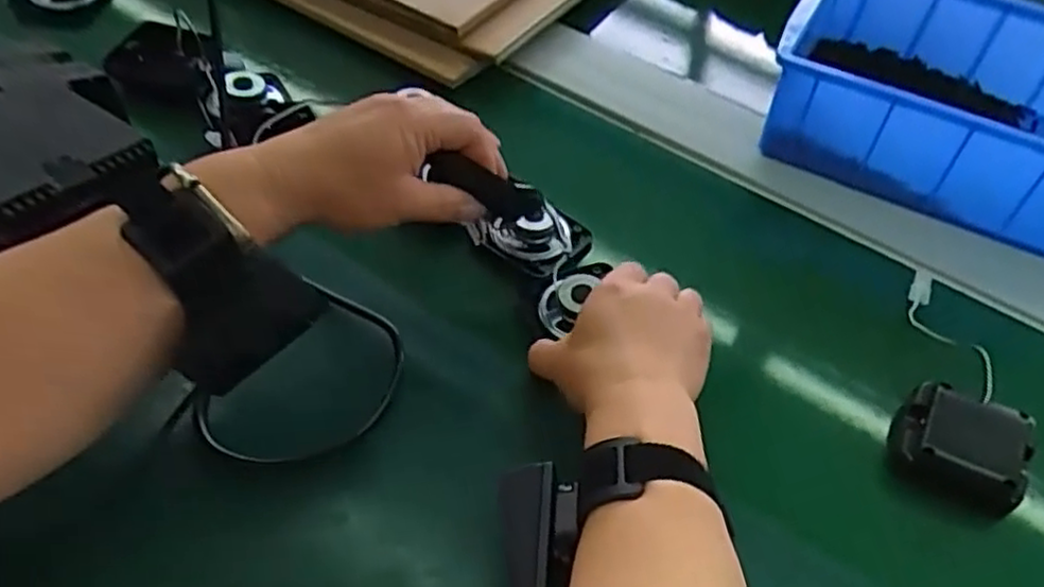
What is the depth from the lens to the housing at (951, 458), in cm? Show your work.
Edges: (890, 423), (1028, 475)
True size across the line of sight ≈ 8.7 cm
Apparent size = sqrt((1028 - 890)^2 + (475 - 423)^2) = 147 px
Focal length ≈ 760 px
Distance = focal length * true size / apparent size = 760 * 8.7 / 147 = 45.0 cm
